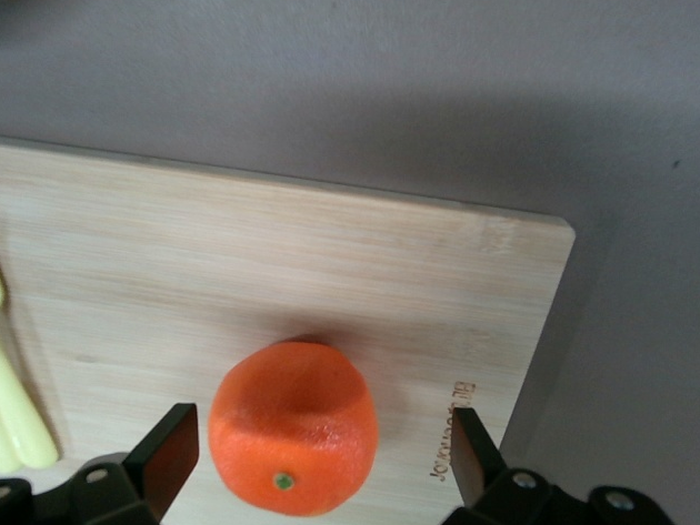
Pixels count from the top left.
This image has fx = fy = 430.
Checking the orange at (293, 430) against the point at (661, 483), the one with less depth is the orange at (293, 430).
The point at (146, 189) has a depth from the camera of 18.6 centimeters.
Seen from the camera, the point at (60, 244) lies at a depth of 20.0 centimeters.
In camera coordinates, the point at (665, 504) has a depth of 24.7 centimeters.
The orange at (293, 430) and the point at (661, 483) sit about 22.3 centimeters from each other.
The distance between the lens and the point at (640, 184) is 17.9 centimeters.
